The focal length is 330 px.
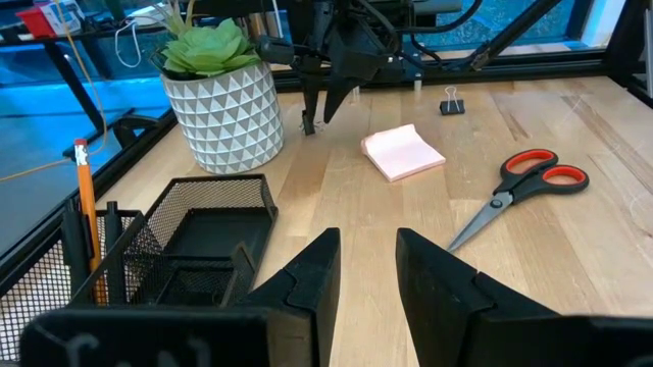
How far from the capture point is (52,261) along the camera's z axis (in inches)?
13.31

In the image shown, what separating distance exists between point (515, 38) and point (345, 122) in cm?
29.5

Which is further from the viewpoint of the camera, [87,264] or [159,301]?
[159,301]

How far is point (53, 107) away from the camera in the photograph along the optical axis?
9.591ft

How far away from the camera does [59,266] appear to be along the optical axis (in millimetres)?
332

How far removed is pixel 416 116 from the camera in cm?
48.9

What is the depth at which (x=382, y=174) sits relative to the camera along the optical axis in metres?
0.39

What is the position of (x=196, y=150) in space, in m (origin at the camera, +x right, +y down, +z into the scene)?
(-0.161, -0.045, 0.399)

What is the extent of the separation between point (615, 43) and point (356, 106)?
40.2 centimetres

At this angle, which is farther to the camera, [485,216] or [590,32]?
[590,32]

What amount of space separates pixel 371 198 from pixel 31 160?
288.3 cm

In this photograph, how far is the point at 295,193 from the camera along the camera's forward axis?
1.247ft

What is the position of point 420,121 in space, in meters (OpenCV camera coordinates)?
(0.132, -0.094, 0.477)

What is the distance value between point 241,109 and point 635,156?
44.4cm

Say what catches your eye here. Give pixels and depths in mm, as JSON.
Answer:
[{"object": "orange pencil", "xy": [86, 186], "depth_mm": 223}]

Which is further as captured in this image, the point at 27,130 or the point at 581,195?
the point at 27,130

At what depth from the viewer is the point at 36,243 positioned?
1.144 feet

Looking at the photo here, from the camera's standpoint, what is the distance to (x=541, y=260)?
272 millimetres
